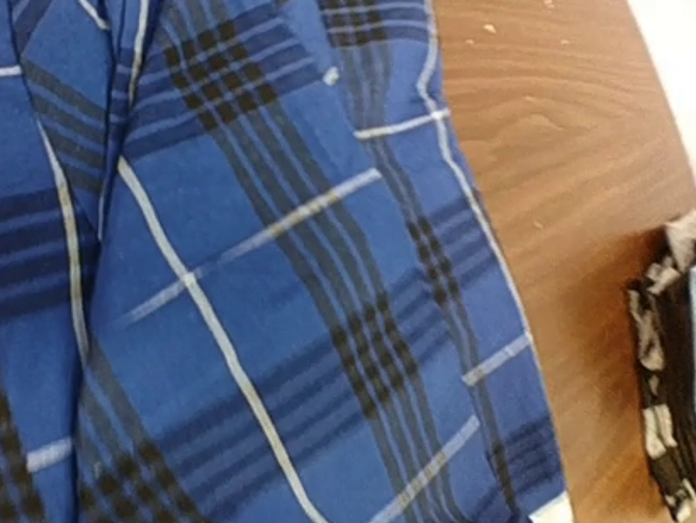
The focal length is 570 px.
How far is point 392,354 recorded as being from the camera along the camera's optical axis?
0.227 meters

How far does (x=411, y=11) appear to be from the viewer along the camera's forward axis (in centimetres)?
25.8

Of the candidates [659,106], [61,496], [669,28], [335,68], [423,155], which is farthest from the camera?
[669,28]

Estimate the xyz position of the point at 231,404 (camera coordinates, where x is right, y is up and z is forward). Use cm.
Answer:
(-3.8, -4.8, 18.2)

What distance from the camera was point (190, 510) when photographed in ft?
0.555

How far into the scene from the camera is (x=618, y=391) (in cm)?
37.1

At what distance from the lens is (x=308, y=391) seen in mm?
199

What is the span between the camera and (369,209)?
0.228 meters

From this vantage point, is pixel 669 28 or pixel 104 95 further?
pixel 669 28

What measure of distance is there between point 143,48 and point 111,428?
0.134 m

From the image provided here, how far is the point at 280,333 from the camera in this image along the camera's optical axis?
0.642 feet

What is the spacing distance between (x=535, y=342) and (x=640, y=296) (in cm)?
13.7

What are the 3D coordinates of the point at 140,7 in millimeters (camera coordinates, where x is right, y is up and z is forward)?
(-75, 94, 187)

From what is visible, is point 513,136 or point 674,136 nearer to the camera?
point 513,136

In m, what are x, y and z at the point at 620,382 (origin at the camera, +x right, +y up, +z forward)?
(0.197, -0.086, 0.374)

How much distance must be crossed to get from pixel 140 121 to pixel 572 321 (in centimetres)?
28.3

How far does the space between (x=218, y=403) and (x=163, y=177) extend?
0.077 m

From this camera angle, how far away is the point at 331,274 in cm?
21.1

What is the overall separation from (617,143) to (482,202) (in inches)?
8.99

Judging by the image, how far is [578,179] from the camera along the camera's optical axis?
1.252ft

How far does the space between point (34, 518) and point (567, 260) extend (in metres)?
0.326

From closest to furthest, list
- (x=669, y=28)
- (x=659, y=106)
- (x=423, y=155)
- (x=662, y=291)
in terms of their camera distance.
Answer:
(x=423, y=155) < (x=662, y=291) < (x=659, y=106) < (x=669, y=28)

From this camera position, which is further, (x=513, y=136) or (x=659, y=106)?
(x=659, y=106)
